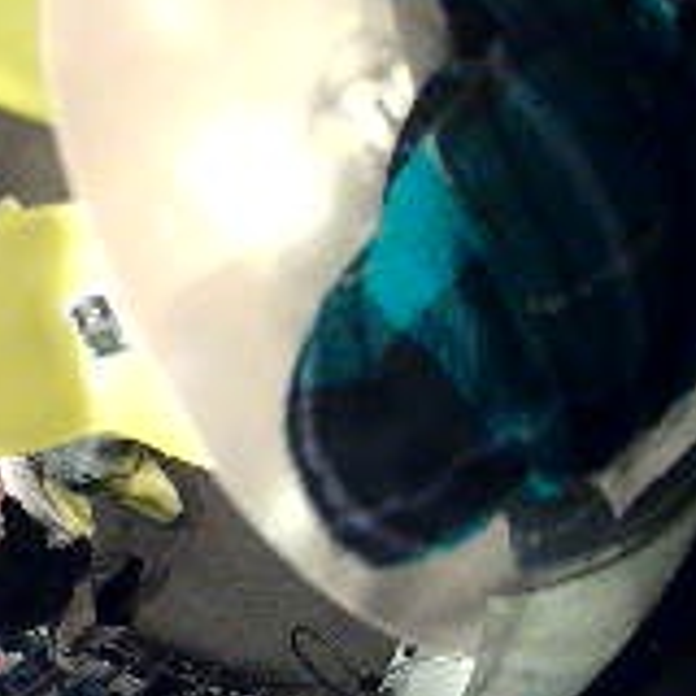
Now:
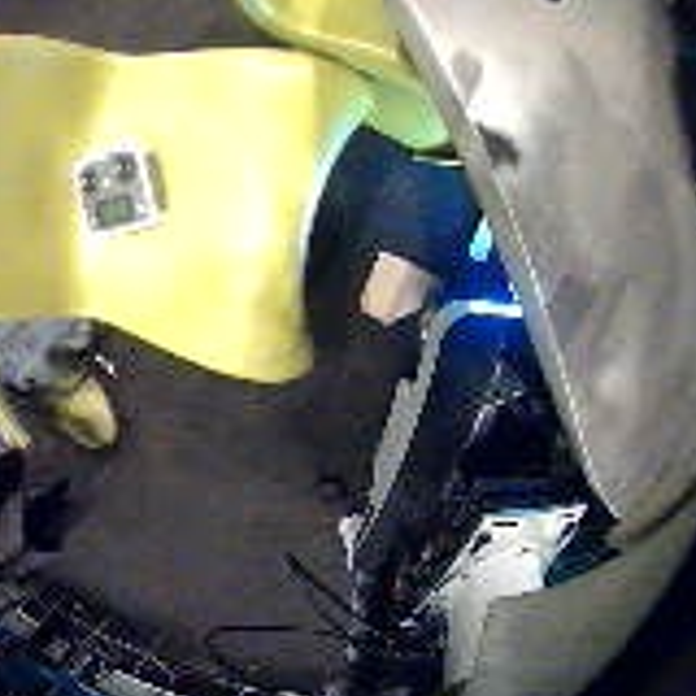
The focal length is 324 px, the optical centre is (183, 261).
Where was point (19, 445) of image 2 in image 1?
[84, 534]
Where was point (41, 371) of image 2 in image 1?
[95, 466]
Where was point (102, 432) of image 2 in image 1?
[169, 506]
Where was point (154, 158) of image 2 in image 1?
[130, 294]
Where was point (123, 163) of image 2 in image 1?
[100, 304]
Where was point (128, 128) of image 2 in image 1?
[99, 266]
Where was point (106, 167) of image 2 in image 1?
[88, 308]
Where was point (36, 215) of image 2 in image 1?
[44, 355]
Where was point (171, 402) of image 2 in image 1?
hidden
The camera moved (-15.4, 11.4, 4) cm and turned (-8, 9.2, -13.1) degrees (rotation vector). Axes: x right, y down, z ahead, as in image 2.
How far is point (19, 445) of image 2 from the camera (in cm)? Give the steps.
In image 1: (84, 534)
Lens distortion: too large to triangulate
Depth ≈ 86.4 cm
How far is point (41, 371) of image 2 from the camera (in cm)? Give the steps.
In image 1: (95, 466)
Lens distortion: too large to triangulate
Depth ≈ 93.4 cm
